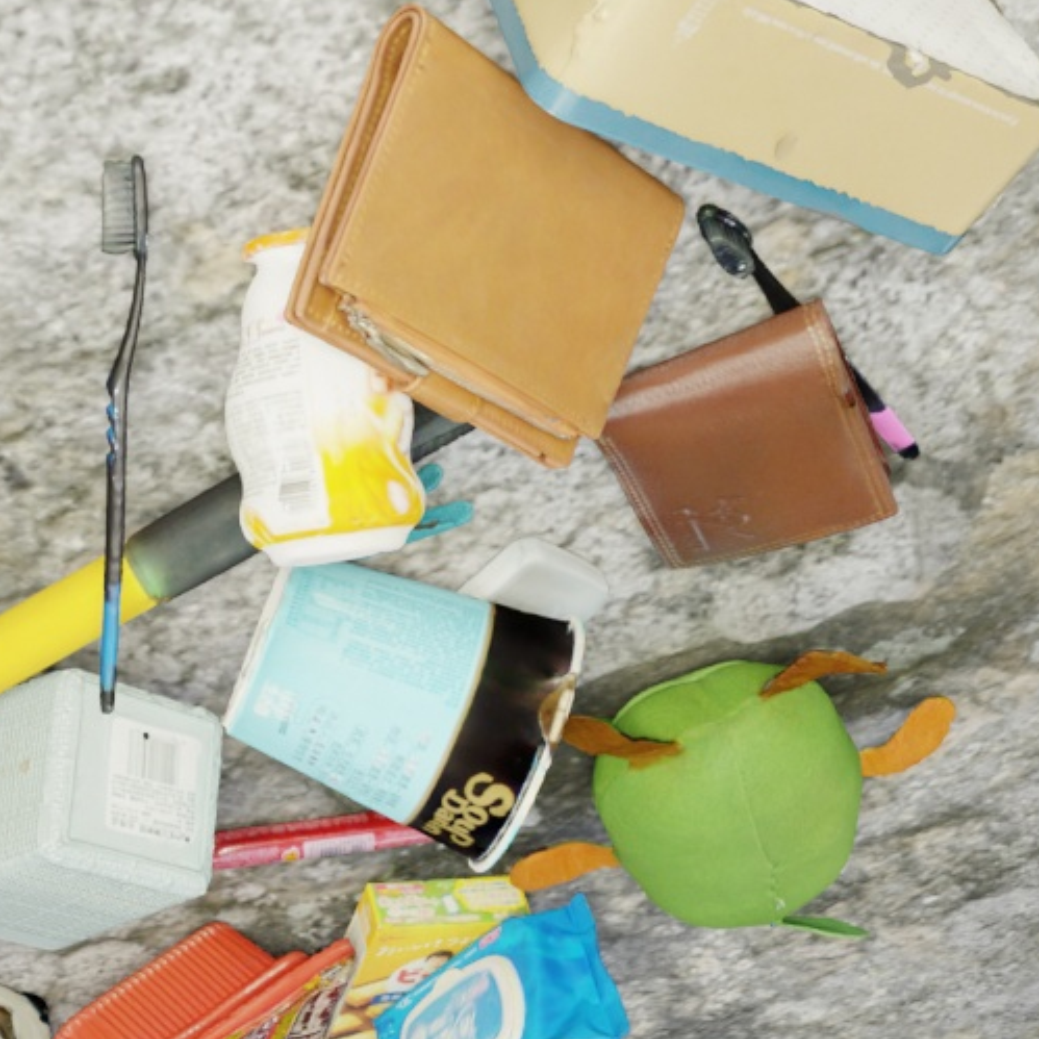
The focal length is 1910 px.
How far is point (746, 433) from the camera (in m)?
0.73
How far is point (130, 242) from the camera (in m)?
0.63
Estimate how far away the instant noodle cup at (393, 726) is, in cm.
76.2
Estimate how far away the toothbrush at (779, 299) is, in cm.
73.5
